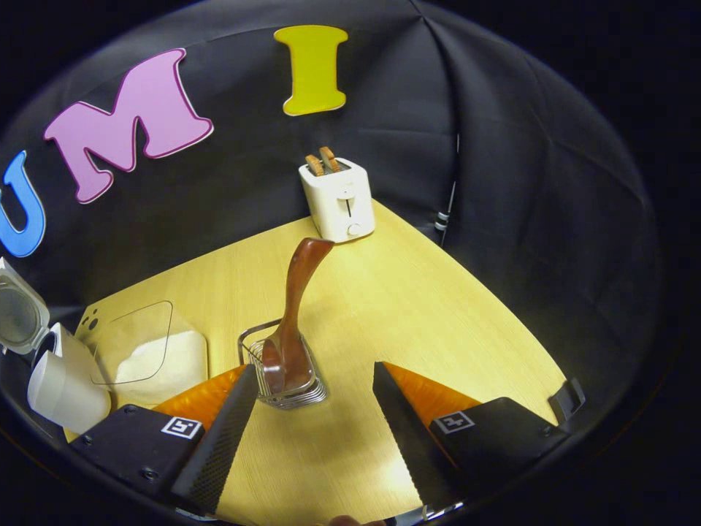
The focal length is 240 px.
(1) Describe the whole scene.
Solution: A light wooden tabletop stands in front of black fabric with big colourful letters on it. On the table are a white toaster with bread in it, a reddish-brown wooden utensil in a wire holder, and some white and clear containers at the left. The two black and orange jaws of a gripper reach in from the bottom.
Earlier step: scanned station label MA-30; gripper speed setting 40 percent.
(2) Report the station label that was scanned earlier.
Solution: MA-30
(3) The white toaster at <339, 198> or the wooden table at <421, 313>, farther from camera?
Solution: The white toaster.
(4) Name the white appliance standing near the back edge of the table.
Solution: A toaster
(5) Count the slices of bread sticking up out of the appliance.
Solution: Two
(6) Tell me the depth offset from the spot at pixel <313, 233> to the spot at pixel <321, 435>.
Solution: -14.3 inches.
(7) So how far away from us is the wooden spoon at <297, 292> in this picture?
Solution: 8.4 inches.
